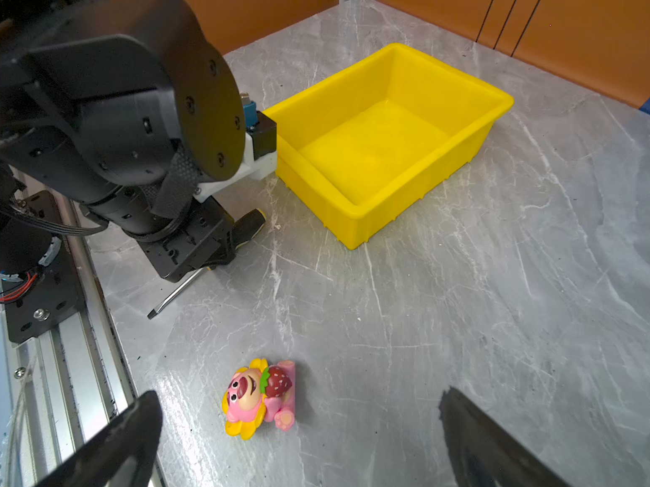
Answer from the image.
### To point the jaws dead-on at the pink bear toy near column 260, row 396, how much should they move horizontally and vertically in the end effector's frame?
To center the pink bear toy near column 260, row 396 on the tool axis, the gripper moves 1 in left and 4 in down.

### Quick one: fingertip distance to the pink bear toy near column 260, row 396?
The pink bear toy near column 260, row 396 lies roughly 5 in from the fingertips.

